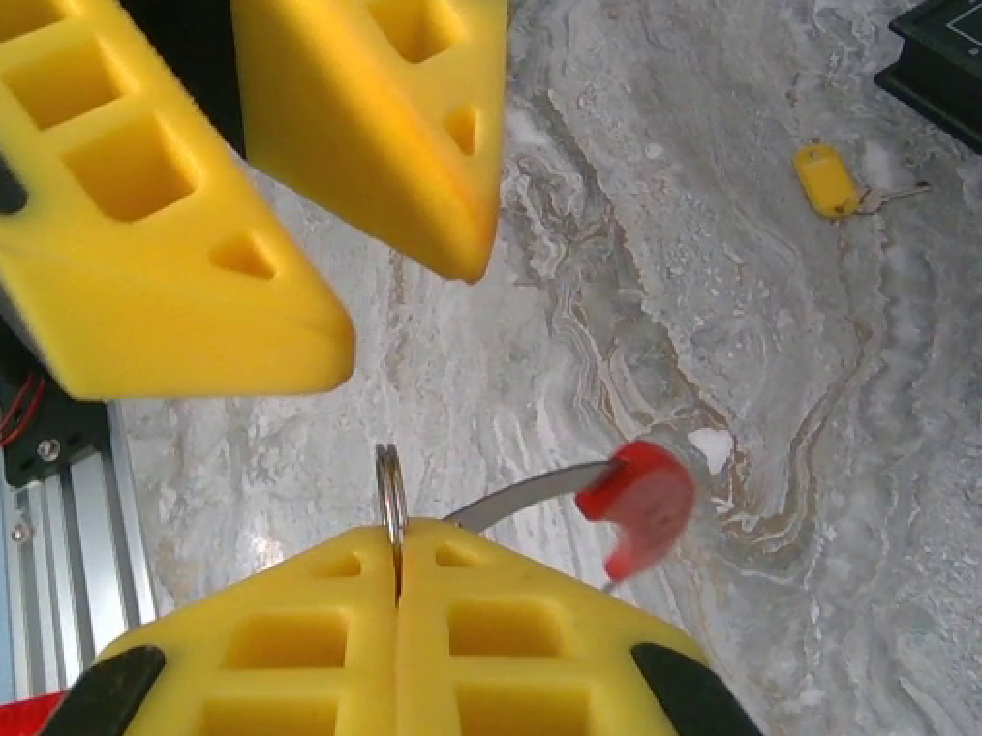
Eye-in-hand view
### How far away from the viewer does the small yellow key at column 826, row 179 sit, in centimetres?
39.7

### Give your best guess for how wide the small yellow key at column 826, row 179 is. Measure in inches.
1.0

